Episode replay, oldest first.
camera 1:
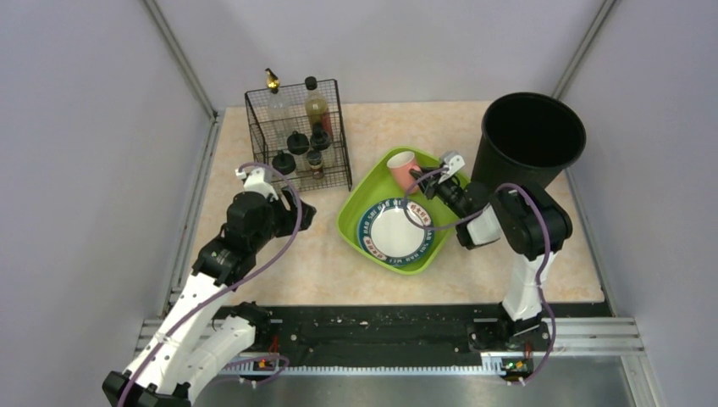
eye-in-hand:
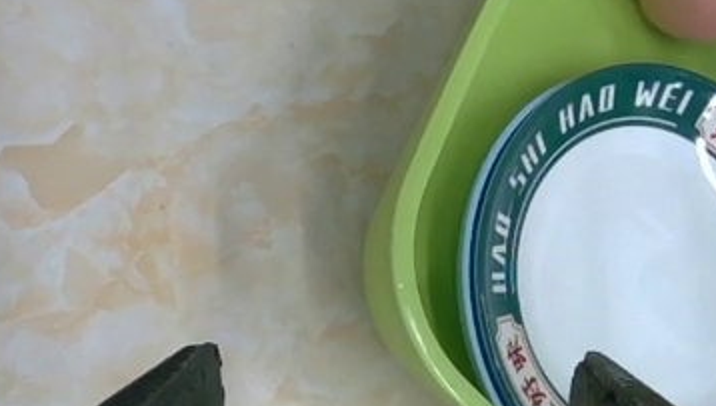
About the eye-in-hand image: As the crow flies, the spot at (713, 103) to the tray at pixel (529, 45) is 9.2 cm.
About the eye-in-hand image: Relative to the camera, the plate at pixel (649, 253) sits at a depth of 40.6 cm.
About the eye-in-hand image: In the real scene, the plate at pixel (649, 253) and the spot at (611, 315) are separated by 3.8 cm, point to point.
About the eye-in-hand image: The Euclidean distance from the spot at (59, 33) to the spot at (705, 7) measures 28.5 cm.
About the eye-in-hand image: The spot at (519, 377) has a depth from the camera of 35.7 cm.
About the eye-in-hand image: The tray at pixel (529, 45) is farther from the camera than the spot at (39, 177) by 10.4 cm.
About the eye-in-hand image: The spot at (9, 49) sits 31.8 cm from the camera.
